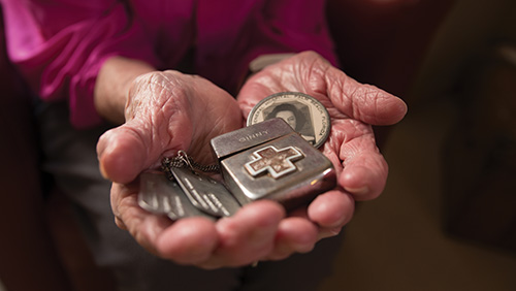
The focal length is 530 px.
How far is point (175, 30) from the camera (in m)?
0.337
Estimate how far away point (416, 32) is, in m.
0.330
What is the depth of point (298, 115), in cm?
26.9
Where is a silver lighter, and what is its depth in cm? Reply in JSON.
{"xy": [272, 164], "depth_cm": 23.1}
